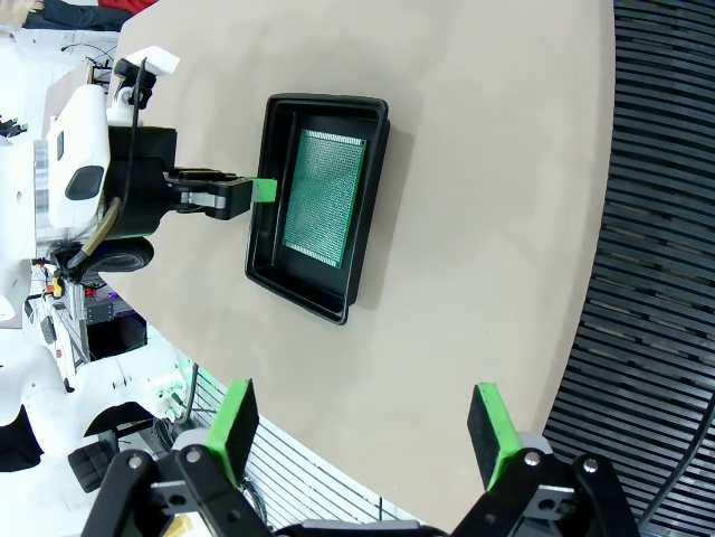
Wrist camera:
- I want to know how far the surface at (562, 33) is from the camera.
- 22.1 cm
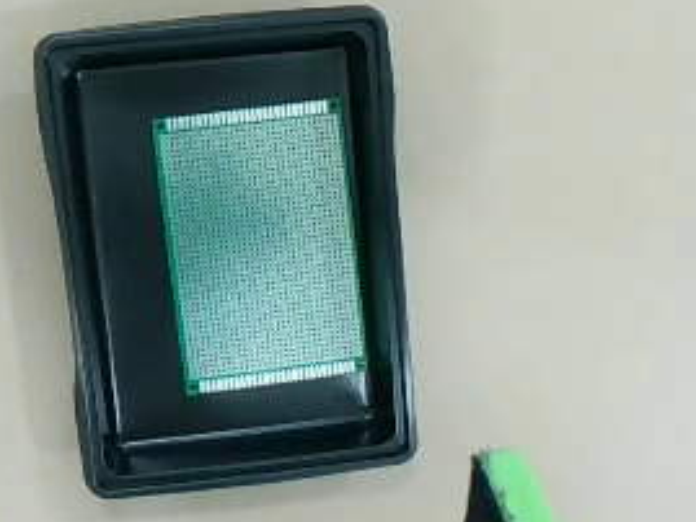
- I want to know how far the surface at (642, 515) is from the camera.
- 46.0 cm
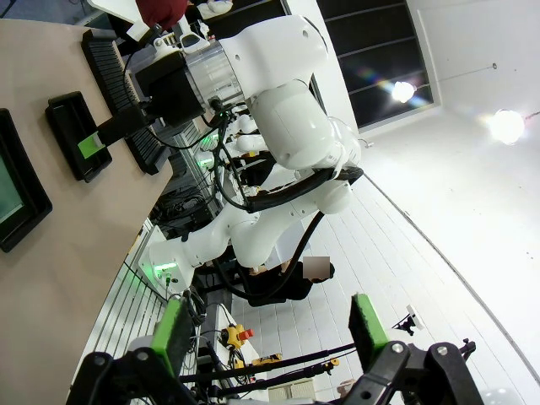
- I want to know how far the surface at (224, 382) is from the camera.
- 97.0 cm
